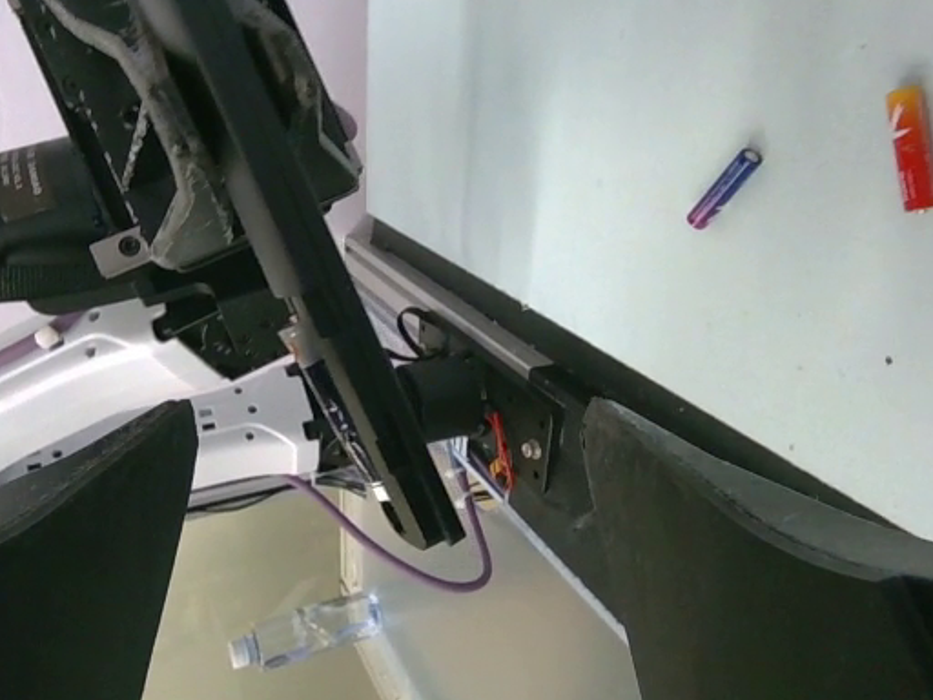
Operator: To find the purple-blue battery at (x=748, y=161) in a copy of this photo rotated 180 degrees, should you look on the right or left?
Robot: left
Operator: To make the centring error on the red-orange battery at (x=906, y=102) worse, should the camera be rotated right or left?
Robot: left
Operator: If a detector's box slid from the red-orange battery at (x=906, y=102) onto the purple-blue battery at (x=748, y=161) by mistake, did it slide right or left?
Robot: left
